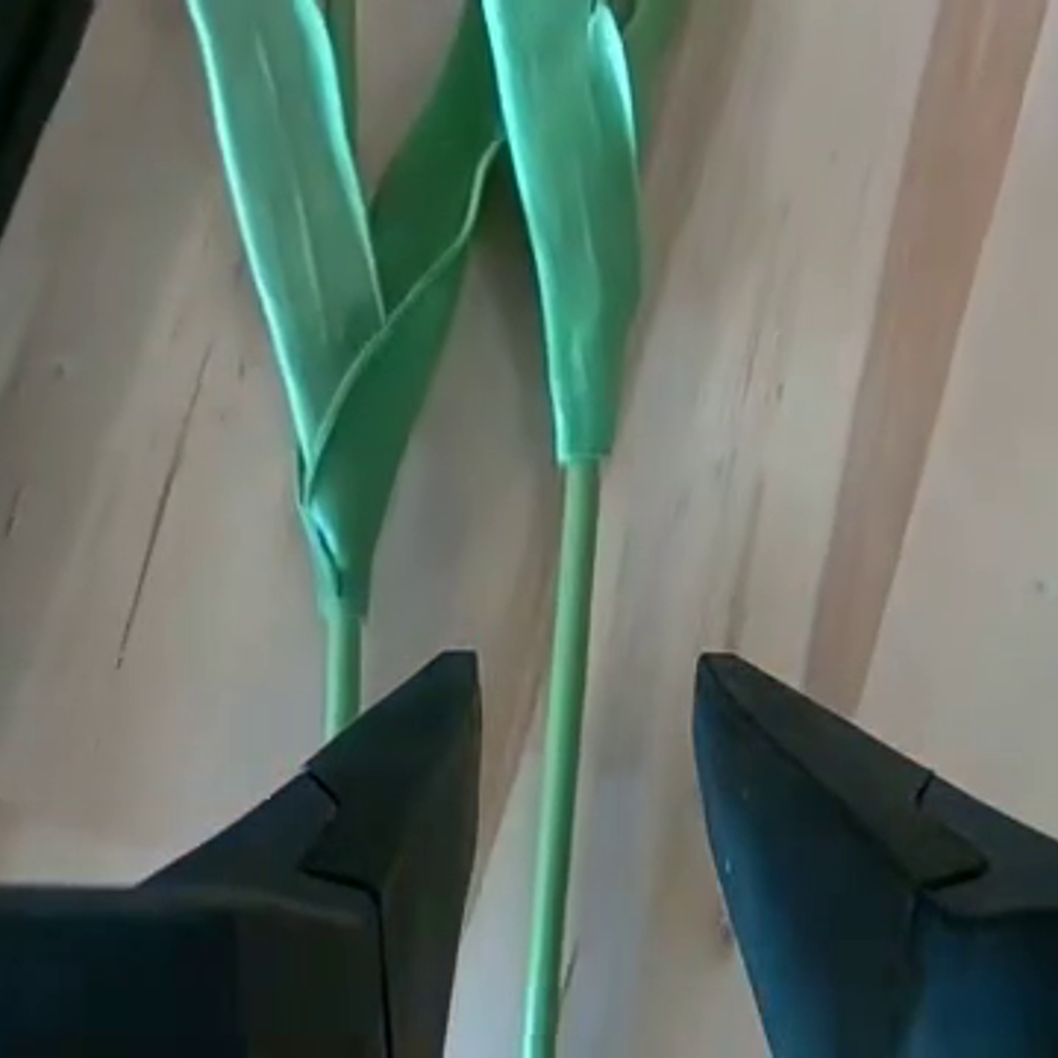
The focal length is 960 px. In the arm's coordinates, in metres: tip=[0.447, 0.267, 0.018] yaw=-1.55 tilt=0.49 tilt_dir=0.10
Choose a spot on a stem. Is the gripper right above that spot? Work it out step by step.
Stem: at (580, 474)
Going straight down, the gripper lands at: (595, 700)
Error right in the image ≈ -0.001 m
Error up in the image ≈ 0.028 m
Image right, in the arm's axes = (cos(yaw), sin(yaw)) = (cos(-1.55), sin(-1.55)) = (0.021, -1.000)
Image up, in the arm's axes = (-sin(yaw), cos(yaw)) = (1.000, 0.021)
Move = error right * image right + error up * image up = -0.001 * (0.021, -1.000) + 0.028 * (1.000, 0.021) = (0.028, 0.002) m
Target = tip + move = (0.447, 0.267) + (0.028, 0.002) = (0.475, 0.269) m
Distance to move = sqrt(0.028^2 + 0.002^2) = 0.028 m
Lined up (within 0.02 m)? 0.028 >= 0.02, so no
